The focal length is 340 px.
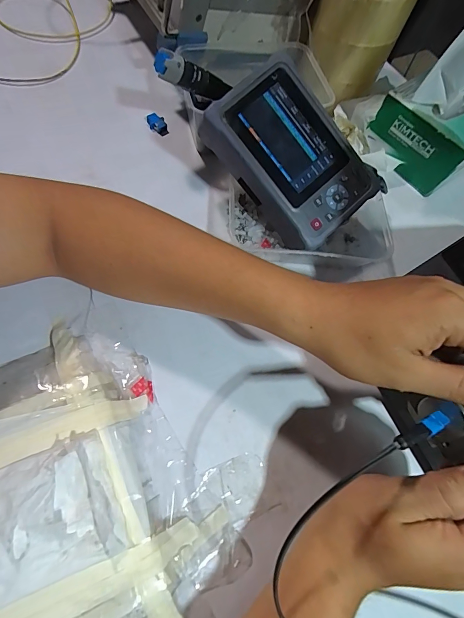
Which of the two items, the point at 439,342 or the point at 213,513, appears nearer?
the point at 439,342

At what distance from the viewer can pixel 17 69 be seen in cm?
50.5

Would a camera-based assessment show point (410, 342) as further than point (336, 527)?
No

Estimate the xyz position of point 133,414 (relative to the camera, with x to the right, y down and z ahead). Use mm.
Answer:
(-85, 88, 287)

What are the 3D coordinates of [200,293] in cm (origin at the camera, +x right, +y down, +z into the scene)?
(-2.5, -1.2, 24.9)

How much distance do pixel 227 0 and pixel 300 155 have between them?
217mm

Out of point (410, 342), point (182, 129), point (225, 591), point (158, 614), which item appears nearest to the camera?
point (410, 342)

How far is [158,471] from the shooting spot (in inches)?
11.07

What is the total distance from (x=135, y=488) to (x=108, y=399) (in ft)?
0.224

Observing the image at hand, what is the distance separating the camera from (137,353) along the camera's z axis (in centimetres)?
31.6

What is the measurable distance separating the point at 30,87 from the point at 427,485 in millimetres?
580

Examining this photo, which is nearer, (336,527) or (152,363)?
(336,527)

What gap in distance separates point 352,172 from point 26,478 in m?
0.382

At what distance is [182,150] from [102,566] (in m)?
0.417

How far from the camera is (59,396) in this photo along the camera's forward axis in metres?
0.261

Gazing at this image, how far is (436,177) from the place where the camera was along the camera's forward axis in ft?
1.418

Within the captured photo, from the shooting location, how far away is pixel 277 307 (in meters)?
0.236

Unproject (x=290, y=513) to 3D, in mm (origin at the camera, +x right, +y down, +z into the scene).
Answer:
(44, 163, 291)

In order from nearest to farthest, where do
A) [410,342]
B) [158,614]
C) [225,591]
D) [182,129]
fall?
[410,342] < [158,614] < [225,591] < [182,129]

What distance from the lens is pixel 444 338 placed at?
213mm

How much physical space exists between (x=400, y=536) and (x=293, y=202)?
269 millimetres

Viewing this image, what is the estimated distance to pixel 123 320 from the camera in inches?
12.84

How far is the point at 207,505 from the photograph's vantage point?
0.283 m
